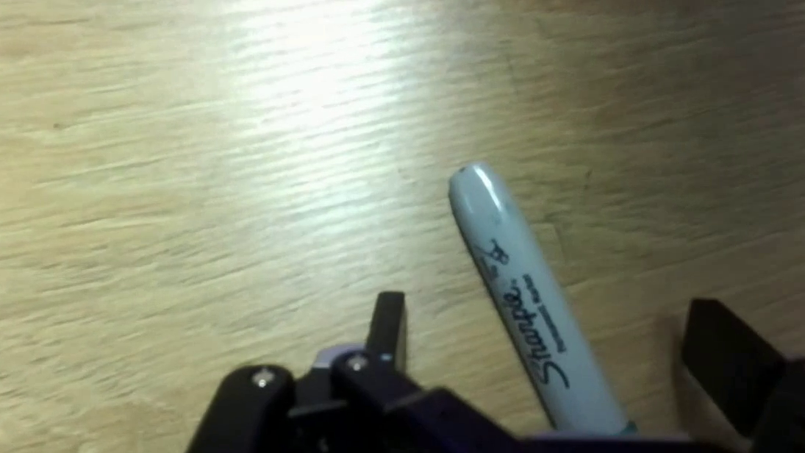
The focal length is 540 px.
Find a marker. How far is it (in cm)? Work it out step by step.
Location: (578, 399)
Edge pixels: (503, 322), (562, 292)
Size in pixels = sqrt((562 - 503)^2 + (322 - 292)^2) = 66 px
Physical size ≈ 2.0 cm
Distance = focal length * physical size / size in pixels = 540 * 2.0 / 66 = 16.4 cm
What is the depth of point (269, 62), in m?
0.174
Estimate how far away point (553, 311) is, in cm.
16.0
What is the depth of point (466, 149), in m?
0.178
